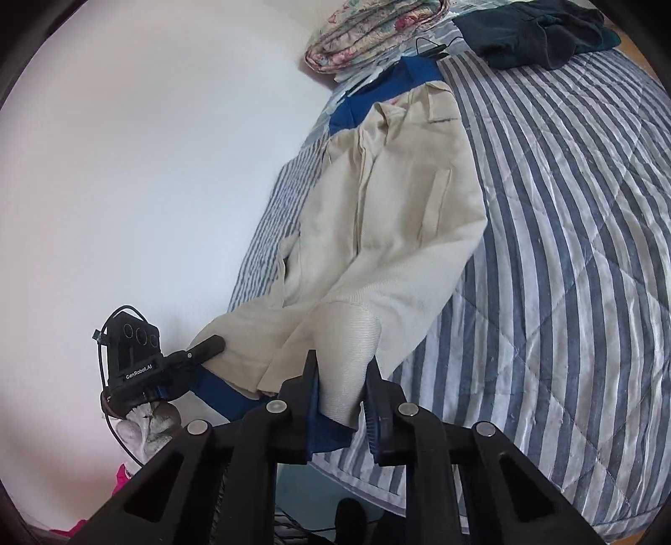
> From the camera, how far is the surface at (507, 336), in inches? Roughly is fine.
6 inches
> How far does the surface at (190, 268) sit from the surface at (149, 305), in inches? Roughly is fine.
6 inches
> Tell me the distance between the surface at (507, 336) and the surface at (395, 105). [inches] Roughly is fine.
16 inches
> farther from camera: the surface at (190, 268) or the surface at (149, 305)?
The surface at (190, 268)
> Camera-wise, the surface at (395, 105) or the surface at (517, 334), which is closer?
The surface at (517, 334)
